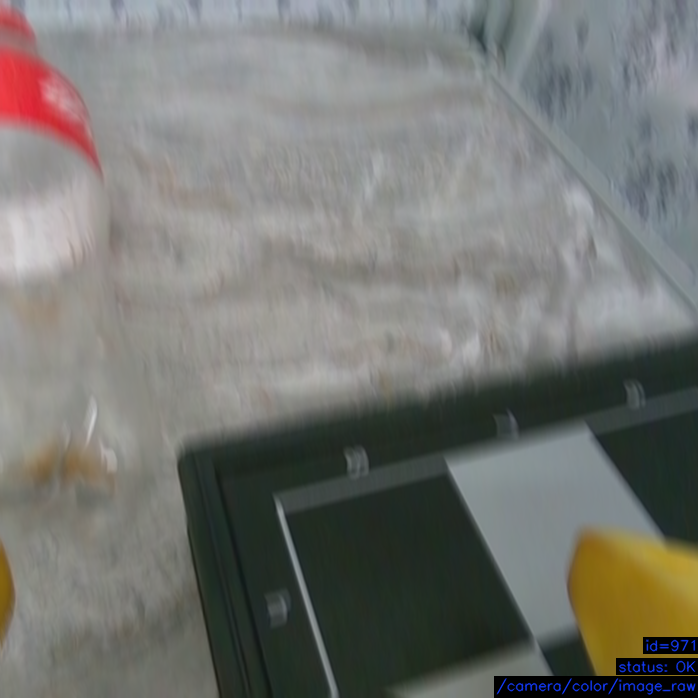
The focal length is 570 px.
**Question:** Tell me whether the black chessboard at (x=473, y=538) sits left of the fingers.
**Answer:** no

